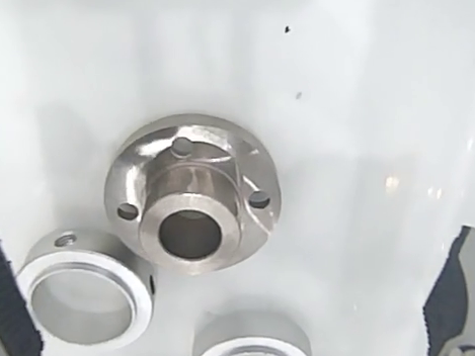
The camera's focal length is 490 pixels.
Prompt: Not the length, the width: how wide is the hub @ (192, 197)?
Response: That'd be about 5.5 centimetres.

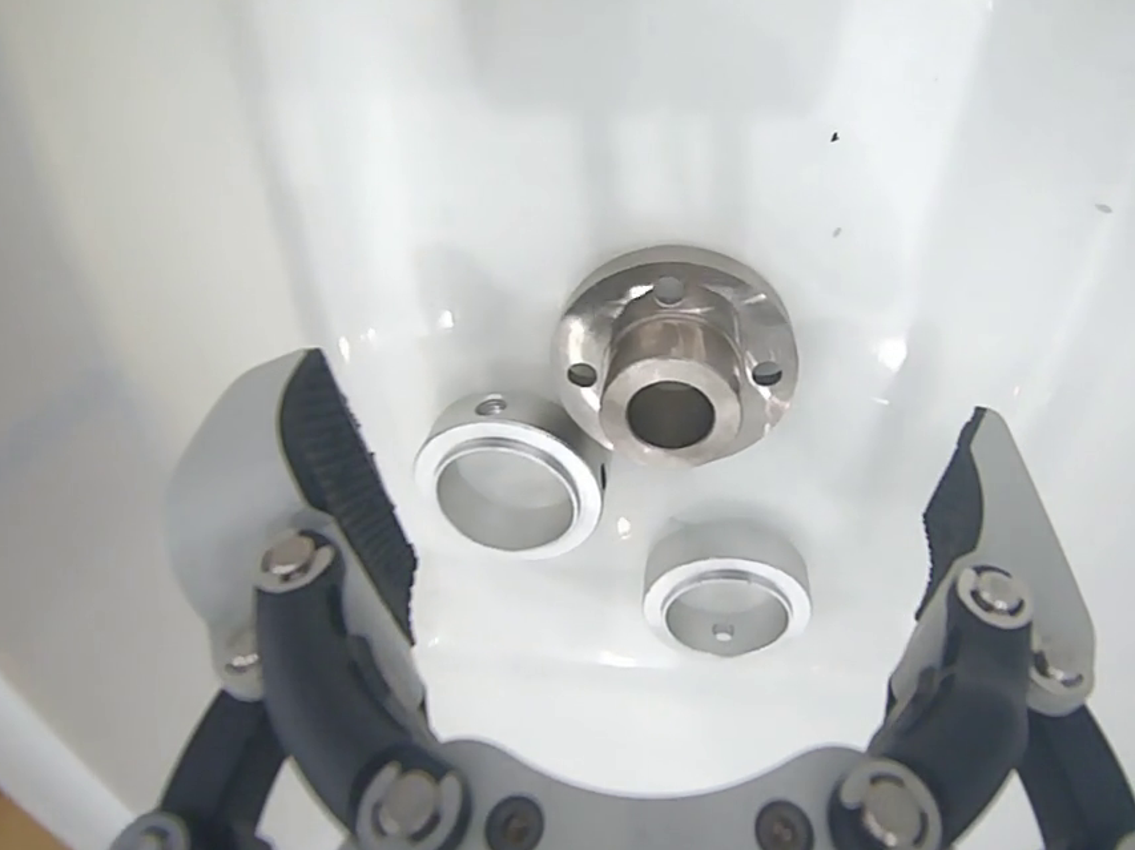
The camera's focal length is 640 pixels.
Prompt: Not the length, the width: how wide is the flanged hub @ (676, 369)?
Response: That'd be about 5.4 centimetres.

